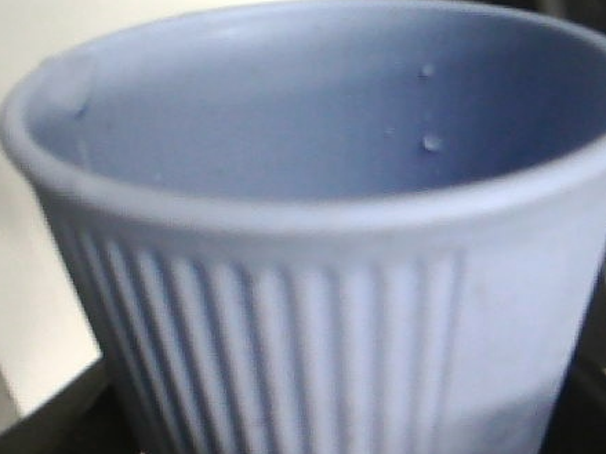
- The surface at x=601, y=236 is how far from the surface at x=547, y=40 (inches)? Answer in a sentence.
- In the real scene, the surface at x=547, y=40 and the surface at x=601, y=236 are separated by 1.4 inches, point to point.
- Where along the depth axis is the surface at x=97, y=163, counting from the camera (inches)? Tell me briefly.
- The depth at the surface at x=97, y=163 is 3.7 inches.
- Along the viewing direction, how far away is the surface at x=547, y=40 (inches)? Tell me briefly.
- The surface at x=547, y=40 sits 3.6 inches from the camera.
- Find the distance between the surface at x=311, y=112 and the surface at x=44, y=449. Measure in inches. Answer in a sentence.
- Measured in 3D, the distance from the surface at x=311, y=112 to the surface at x=44, y=449 is 2.5 inches.
